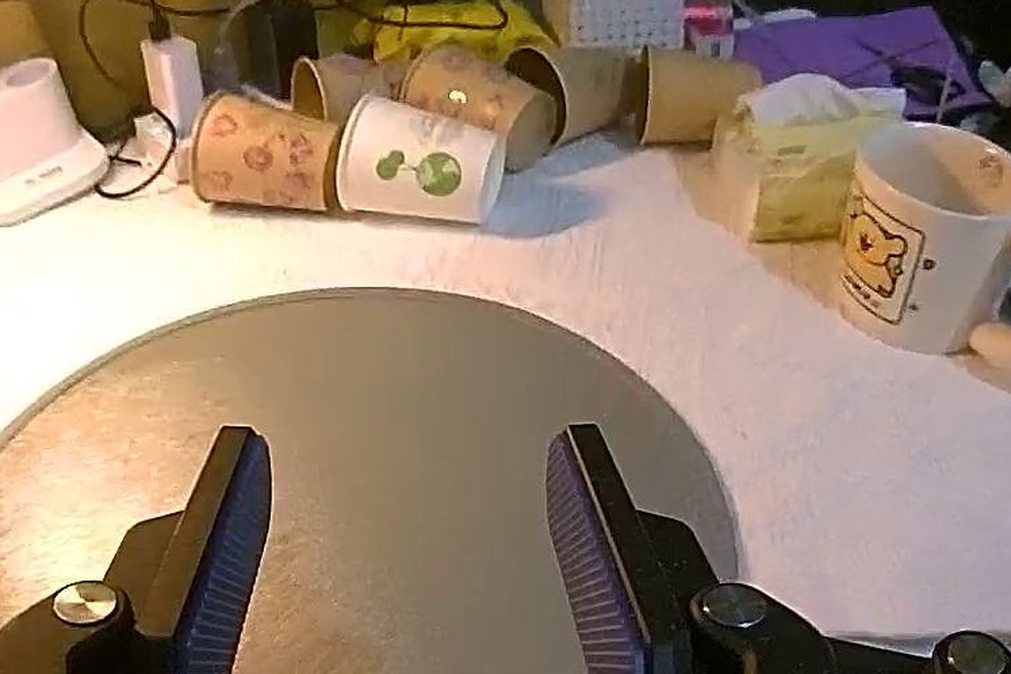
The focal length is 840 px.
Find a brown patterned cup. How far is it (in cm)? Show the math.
Position in the image: (264, 169)
Edge pixels: (191, 146), (332, 161)
Size in pixels = √((332 − 191)² + (161 − 146)²) = 142 px
Actual size ≈ 8.6 cm
Distance from the camera = focal length × actual size ÷ size in pixels = 840 × 8.6 ÷ 142 = 50.9 cm
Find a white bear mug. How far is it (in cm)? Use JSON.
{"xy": [933, 244], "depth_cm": 32.1}
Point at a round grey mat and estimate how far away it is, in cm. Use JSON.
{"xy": [339, 562], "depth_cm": 28.3}
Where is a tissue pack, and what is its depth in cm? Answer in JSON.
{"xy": [805, 156], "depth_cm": 42.1}
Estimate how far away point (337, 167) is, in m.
0.482
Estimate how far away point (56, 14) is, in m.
0.547
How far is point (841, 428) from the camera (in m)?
0.320
